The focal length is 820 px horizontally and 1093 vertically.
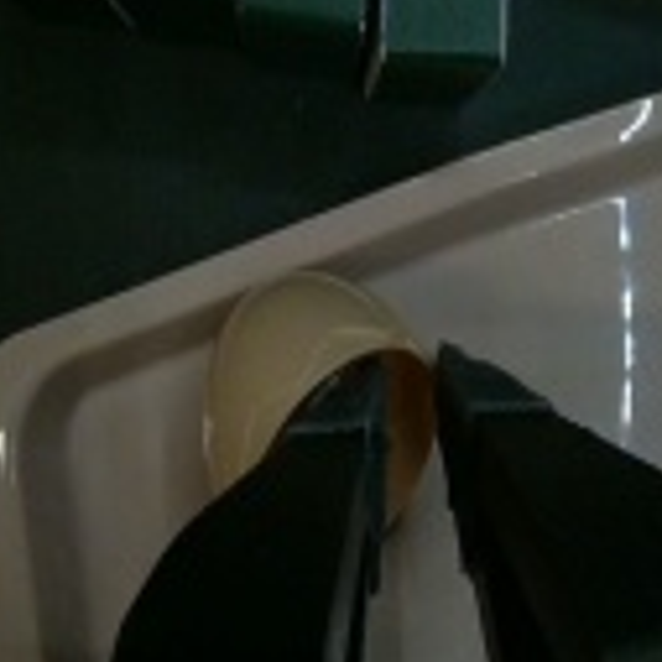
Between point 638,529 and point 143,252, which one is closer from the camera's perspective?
point 638,529

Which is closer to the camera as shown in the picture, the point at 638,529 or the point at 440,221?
the point at 638,529

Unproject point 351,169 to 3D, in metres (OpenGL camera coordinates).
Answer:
(0.005, 0.027, -0.181)

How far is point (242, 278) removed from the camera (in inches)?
6.66

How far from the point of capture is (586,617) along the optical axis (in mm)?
73

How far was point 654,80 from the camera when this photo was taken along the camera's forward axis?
182 mm

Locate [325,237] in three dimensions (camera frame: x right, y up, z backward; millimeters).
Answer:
(-1, 15, -170)

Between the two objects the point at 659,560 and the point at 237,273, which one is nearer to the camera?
the point at 659,560

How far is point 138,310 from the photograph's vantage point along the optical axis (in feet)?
0.553

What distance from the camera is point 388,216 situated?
17.0 cm

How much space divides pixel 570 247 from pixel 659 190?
23mm

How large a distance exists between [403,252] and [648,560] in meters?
0.104

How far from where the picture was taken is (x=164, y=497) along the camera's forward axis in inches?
7.04

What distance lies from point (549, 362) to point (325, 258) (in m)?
0.054

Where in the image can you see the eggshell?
(299, 362)

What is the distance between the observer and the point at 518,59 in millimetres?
182

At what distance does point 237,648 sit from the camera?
73mm

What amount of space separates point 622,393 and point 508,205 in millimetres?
41
